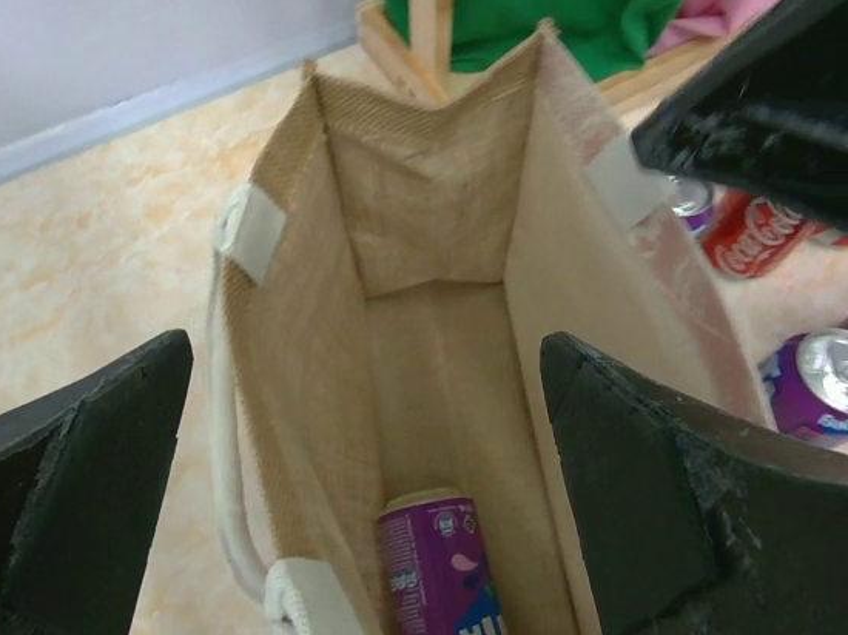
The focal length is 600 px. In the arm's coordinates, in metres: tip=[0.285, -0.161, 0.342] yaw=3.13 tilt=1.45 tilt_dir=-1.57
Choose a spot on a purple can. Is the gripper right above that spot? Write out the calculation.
Purple can: pixel (438, 572)
Where the gripper would land: (402, 533)
Gap right in the image: about 0.021 m
Gap up in the image: about -0.022 m
Image right, in the arm's axes = (cos(yaw), sin(yaw)) = (cos(3.13), sin(3.13)) = (-1.000, 0.012)
Image up, in the arm's axes = (-sin(yaw), cos(yaw)) = (-0.012, -1.000)
Move = gap right * image right + gap up * image up = 0.021 * (-1.000, 0.012) + (-0.022) * (-0.012, -1.000) = (-0.021, 0.022) m
Goal = tip + move = (0.285, -0.161) + (-0.021, 0.022) = (0.264, -0.139) m
Length of the move = sqrt((-0.021)^2 + 0.022^2) = 0.030 m
Lined up (within 0.02 m)? 0.030 >= 0.02, so no
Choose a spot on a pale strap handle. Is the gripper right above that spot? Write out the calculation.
Pale strap handle: pixel (301, 592)
Where the gripper would land: (402, 533)
Gap right in the image: about -0.026 m
Gap up in the image: about -0.048 m
Image right, in the arm's axes = (cos(yaw), sin(yaw)) = (cos(3.13), sin(3.13)) = (-1.000, 0.012)
Image up, in the arm's axes = (-sin(yaw), cos(yaw)) = (-0.012, -1.000)
Move = gap right * image right + gap up * image up = -0.026 * (-1.000, 0.012) + (-0.048) * (-0.012, -1.000) = (0.027, 0.048) m
Goal = tip + move = (0.285, -0.161) + (0.027, 0.048) = (0.312, -0.113) m
Length of the move = sqrt(0.027^2 + 0.048^2) = 0.055 m
Lined up (within 0.02 m)? 0.055 >= 0.02, so no
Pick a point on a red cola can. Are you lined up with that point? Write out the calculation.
Red cola can: pixel (753, 233)
Where the gripper would land: (402, 533)
Gap right in the image: about 0.268 m
Gap up in the image: about 0.205 m
Image right, in the arm's axes = (cos(yaw), sin(yaw)) = (cos(3.13), sin(3.13)) = (-1.000, 0.012)
Image up, in the arm's axes = (-sin(yaw), cos(yaw)) = (-0.012, -1.000)
Move = gap right * image right + gap up * image up = 0.268 * (-1.000, 0.012) + 0.205 * (-0.012, -1.000) = (-0.270, -0.202) m
Goal = tip + move = (0.285, -0.161) + (-0.270, -0.202) = (0.015, -0.363) m
Length of the move = sqrt((-0.270)^2 + (-0.202)^2) = 0.337 m
Lined up (within 0.02 m)? 0.337 >= 0.02, so no
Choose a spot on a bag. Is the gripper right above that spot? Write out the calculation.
Bag: pixel (404, 244)
Where the gripper would land: (402, 533)
Gap right in the image: about 0.008 m
Gap up in the image: about 0.171 m
Image right, in the arm's axes = (cos(yaw), sin(yaw)) = (cos(3.13), sin(3.13)) = (-1.000, 0.012)
Image up, in the arm's axes = (-sin(yaw), cos(yaw)) = (-0.012, -1.000)
Move = gap right * image right + gap up * image up = 0.008 * (-1.000, 0.012) + 0.171 * (-0.012, -1.000) = (-0.010, -0.171) m
Goal = tip + move = (0.285, -0.161) + (-0.010, -0.171) = (0.275, -0.332) m
Length of the move = sqrt((-0.010)^2 + (-0.171)^2) = 0.171 m
Lined up (within 0.02 m)? 0.171 >= 0.02, so no
